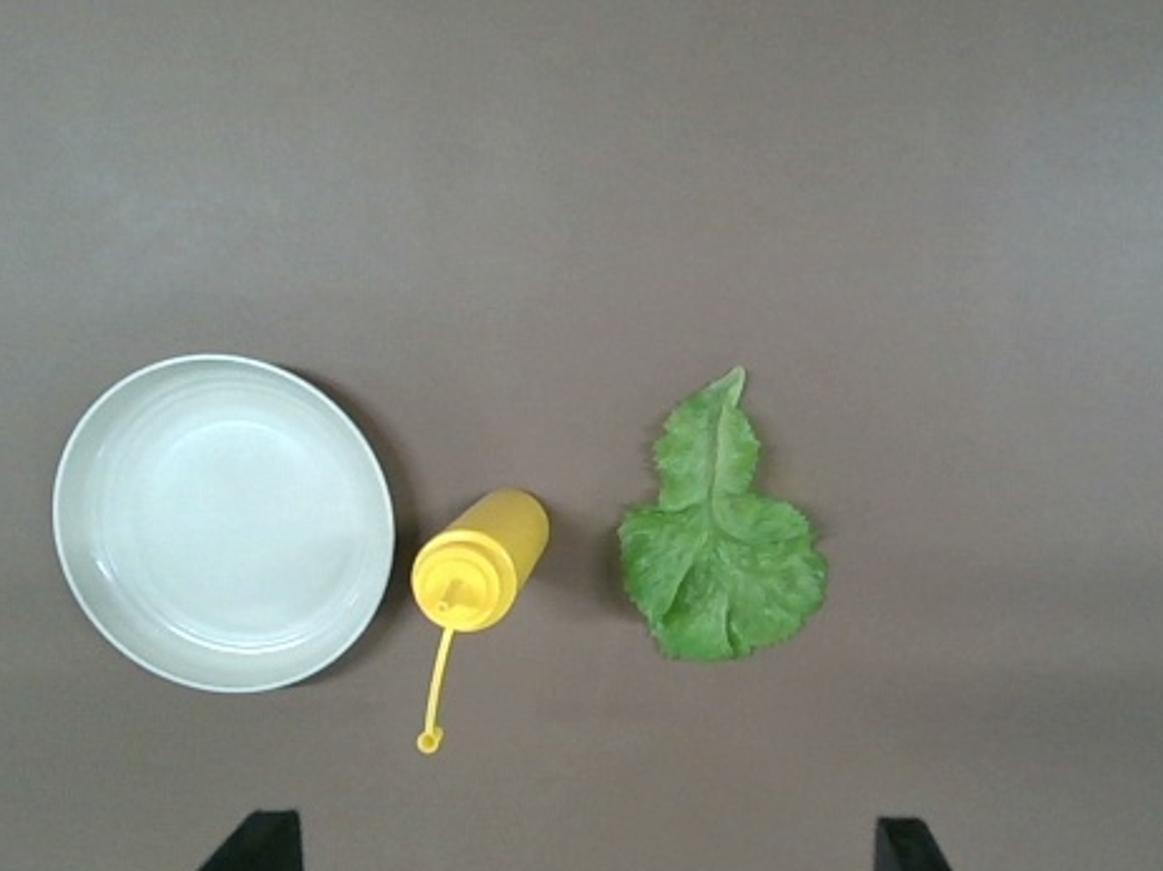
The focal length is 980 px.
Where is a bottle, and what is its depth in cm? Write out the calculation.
Location: (471, 575)
Opposite edges: (411, 587), (486, 628)
Size in the image = √((486 − 411)² + (628 − 587)²) = 85 px
True size ≈ 3.8 cm
Distance from the camera = focal length × true size ÷ size in the image = 980 × 3.8 ÷ 85 = 43.8 cm
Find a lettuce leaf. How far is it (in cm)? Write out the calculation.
Location: (721, 532)
Opposite edges: (661, 431), (758, 647)
Size in the image = √((758 − 661)² + (647 − 431)²) = 237 px
True size ≈ 14.0 cm
Distance from the camera = focal length × true size ÷ size in the image = 980 × 14.0 ÷ 237 = 57.9 cm
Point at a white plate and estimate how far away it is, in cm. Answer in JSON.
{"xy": [222, 522], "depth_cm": 57.9}
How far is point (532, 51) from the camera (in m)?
0.539
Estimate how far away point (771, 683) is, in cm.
59.2
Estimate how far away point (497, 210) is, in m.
0.553
